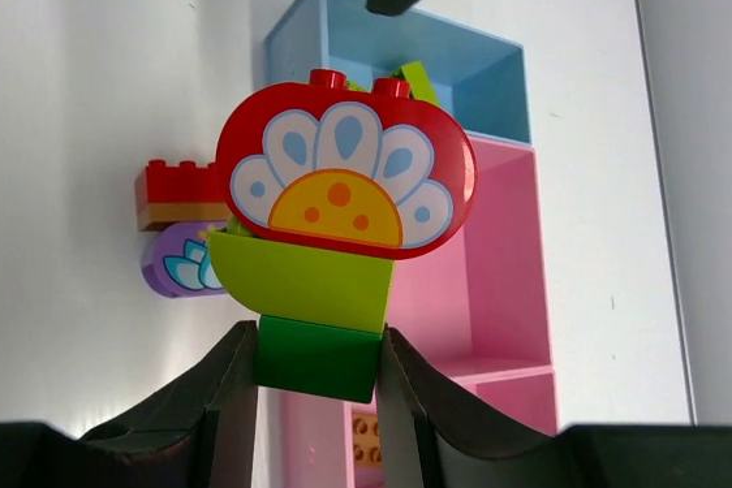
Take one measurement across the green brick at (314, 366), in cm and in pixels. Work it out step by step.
Actual size ≈ 1.8 cm
Edge pixels: (311, 393), (321, 325)
Apparent size = √((321 − 311)² + (393 − 325)²) = 69 px
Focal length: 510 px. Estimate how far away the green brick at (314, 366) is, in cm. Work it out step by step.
Depth = focal length × actual size / apparent size = 510 × 1.8 / 69 = 13.3 cm
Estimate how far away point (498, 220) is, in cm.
37.2
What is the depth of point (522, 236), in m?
0.35
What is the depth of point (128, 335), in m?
0.27
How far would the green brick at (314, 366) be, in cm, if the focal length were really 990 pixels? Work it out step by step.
Depth = focal length × actual size / apparent size = 990 × 1.8 / 69 = 25.8 cm
